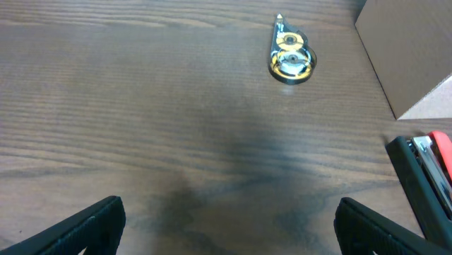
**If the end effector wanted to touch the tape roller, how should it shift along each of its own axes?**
6.5 cm right, 3.2 cm up and 16.4 cm forward from the fingertips.

